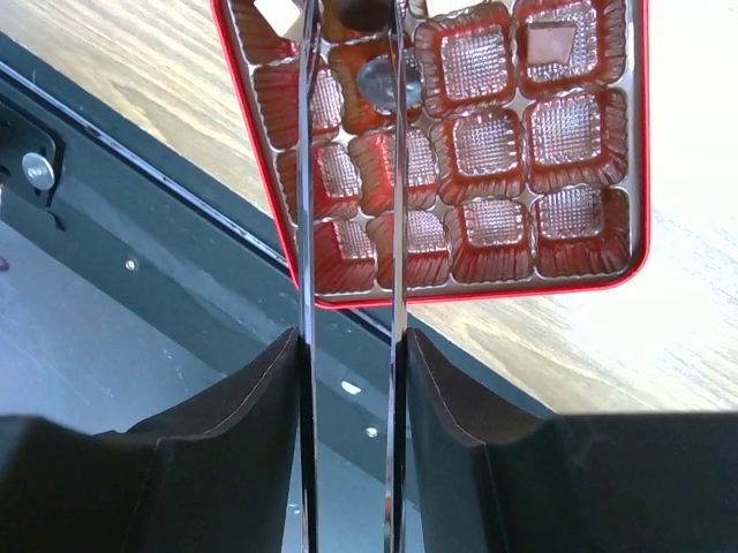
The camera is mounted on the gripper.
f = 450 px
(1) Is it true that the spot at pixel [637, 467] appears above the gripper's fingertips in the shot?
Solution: no
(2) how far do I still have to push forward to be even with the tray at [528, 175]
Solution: approximately 12.2 centimetres
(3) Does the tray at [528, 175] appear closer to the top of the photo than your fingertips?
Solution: yes
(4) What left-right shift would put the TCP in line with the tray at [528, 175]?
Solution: 9.3 centimetres to the right
